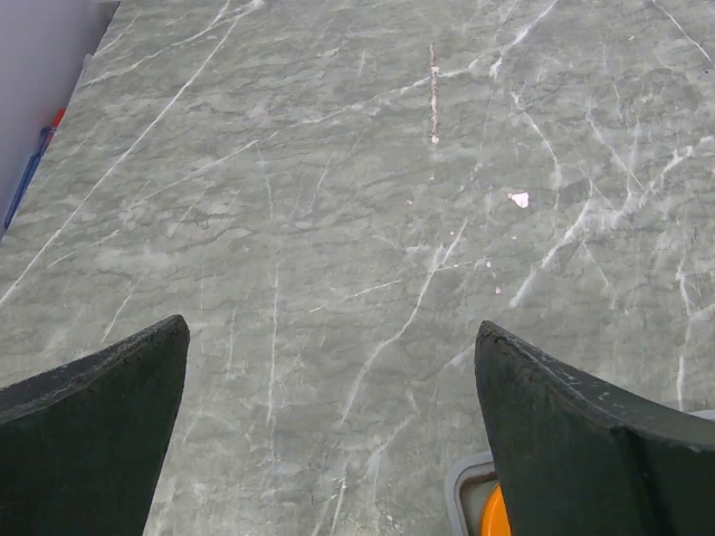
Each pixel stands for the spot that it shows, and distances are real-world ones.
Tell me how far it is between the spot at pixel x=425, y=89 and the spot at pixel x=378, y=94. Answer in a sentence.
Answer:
The actual distance between the spot at pixel x=425, y=89 and the spot at pixel x=378, y=94 is close to 3.2 cm.
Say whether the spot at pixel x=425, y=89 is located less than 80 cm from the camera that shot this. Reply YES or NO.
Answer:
YES
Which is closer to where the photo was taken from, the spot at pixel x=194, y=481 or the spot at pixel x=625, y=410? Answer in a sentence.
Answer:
Depth-wise, of the spot at pixel x=194, y=481 and the spot at pixel x=625, y=410, the nearer is the spot at pixel x=625, y=410.
